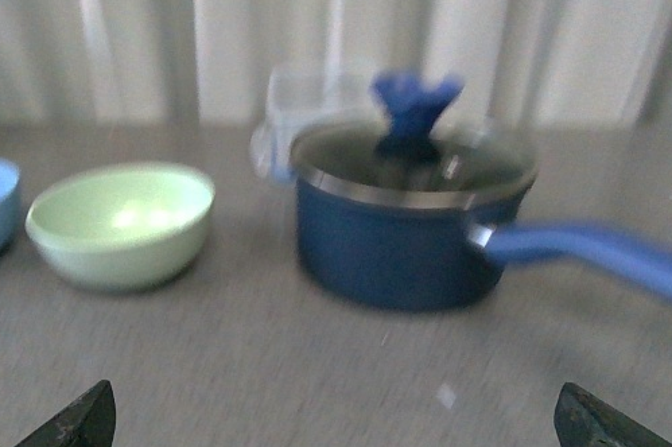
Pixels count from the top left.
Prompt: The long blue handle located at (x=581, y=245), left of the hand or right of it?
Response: Right.

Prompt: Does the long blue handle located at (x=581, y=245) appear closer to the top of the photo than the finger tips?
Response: Yes.

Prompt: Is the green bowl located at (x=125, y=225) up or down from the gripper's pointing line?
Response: Down.

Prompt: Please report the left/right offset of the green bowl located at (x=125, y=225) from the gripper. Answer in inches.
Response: Left: 5.5 in.

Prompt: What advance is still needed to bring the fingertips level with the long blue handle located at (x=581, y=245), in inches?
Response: 6.5 in.

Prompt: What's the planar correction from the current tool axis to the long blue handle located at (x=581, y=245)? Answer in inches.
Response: Right: 5.6 in; down: 2.0 in.

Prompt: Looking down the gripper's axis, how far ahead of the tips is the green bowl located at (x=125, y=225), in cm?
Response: 33.6 cm.

